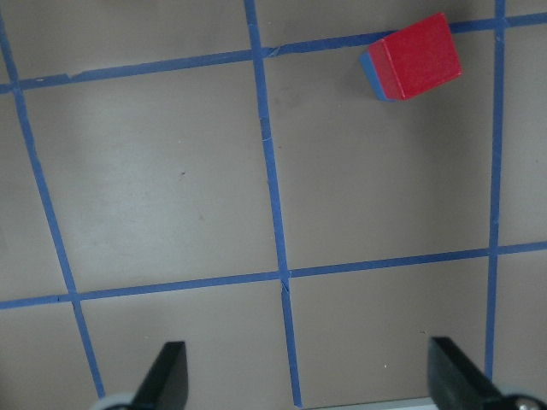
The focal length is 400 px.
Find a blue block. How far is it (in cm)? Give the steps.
Pixel: (365, 59)
Edges: (361, 54), (387, 101)
Size in pixels = √((387 - 361)² + (101 - 54)²) = 54 px
Real size ≈ 5.0 cm
Depth = focal length × real size / size in pixels = 400 × 5.0 / 54 = 37.0 cm
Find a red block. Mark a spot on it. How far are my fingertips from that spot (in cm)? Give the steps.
Where the fingertips would meet: at (304, 349), depth ≈ 16.0 cm
Red block: at (414, 60), depth ≈ 31.2 cm
Forward = object depth - fingertip depth = 31.2 - 16.0 = 15.2 cm
Right of the fingertips ≈ 9.8 cm
Down from the fingertips ≈ -17.3 cm
Total distance = √(forward² + right² + down²) = √(15.2² + 9.8² + (-17.3)²) = 25.0 cm
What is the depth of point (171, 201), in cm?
43.1
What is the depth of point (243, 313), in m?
0.471
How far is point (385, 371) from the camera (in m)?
0.496
